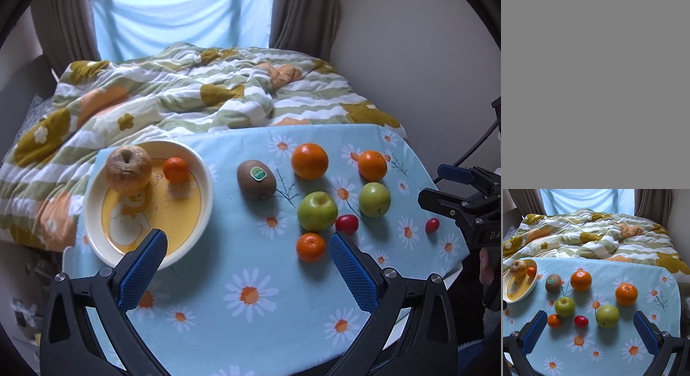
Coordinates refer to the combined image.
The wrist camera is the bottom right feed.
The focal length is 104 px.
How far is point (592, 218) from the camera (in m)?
0.934
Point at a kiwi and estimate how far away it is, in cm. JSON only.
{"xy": [553, 282], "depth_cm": 28.4}
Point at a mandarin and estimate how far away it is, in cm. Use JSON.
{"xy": [553, 320], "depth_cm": 22.6}
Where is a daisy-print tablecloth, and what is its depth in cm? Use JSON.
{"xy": [622, 344], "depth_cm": 20.3}
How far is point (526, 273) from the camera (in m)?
0.362
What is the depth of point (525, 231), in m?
0.874
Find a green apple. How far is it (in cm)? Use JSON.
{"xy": [564, 306], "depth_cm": 22.8}
